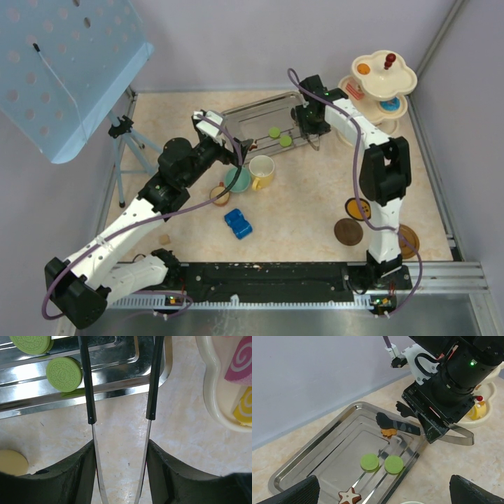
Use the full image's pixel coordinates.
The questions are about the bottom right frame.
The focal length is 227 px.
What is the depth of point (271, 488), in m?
0.501
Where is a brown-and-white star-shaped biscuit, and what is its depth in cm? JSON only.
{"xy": [349, 497], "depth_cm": 47.3}
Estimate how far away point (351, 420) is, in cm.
63.1
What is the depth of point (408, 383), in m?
0.734
